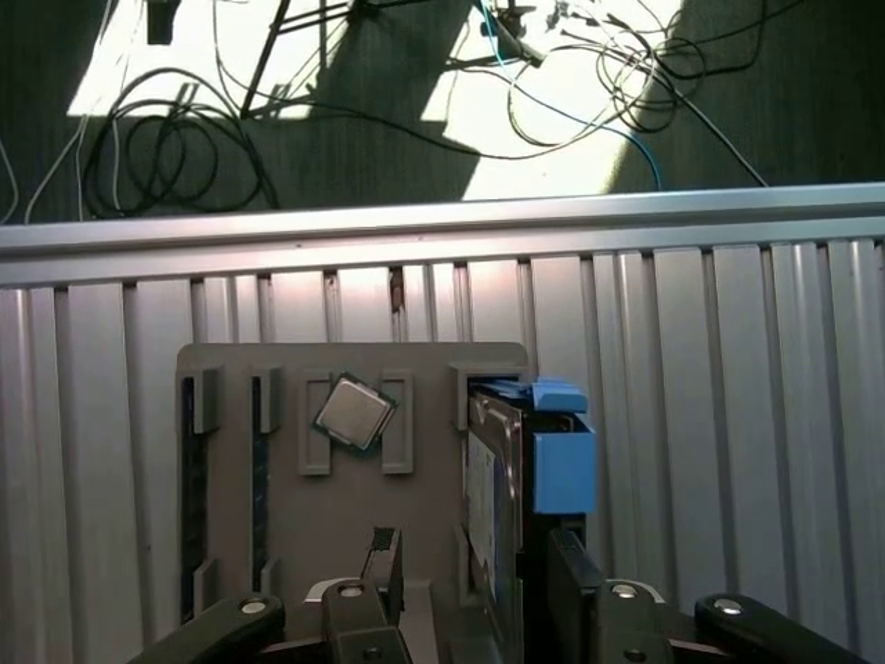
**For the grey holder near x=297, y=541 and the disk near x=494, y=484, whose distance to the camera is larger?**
grey holder

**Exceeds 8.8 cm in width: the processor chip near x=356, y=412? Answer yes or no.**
no

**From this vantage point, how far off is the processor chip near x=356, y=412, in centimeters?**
31

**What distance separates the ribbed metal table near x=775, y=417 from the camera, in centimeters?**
35

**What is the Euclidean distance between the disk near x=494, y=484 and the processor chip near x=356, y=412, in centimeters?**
12

